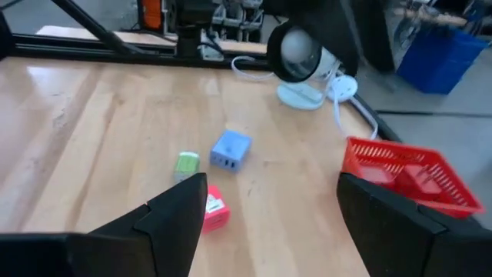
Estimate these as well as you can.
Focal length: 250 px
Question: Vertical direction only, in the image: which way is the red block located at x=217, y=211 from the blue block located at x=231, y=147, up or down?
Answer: Down

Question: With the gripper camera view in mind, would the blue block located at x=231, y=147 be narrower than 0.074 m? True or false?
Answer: True

